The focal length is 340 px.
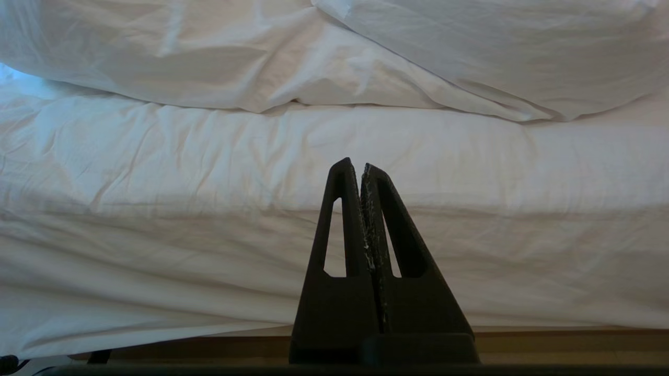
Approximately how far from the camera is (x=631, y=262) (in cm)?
38.9

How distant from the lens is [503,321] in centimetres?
45.3

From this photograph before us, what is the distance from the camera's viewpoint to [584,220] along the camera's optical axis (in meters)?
0.37

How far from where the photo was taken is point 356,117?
0.39 metres

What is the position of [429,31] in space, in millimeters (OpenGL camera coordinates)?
(99, 166, -352)

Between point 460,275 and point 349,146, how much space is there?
0.20 metres

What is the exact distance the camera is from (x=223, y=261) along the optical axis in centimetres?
38.9

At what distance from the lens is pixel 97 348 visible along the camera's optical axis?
18.35 inches

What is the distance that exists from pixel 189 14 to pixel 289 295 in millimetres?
339

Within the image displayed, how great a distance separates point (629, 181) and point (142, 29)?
0.54m

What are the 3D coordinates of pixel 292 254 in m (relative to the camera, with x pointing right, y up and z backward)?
(-0.048, -0.073, -0.379)

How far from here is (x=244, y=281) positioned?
1.332 feet

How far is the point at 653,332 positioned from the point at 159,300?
66.6 cm

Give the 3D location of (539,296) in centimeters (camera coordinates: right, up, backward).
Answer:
(25.6, -13.5, -42.0)

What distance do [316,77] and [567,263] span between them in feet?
1.20

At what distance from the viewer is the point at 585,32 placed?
0.31 meters

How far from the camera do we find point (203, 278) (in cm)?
40.4

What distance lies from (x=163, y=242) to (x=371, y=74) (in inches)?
11.73
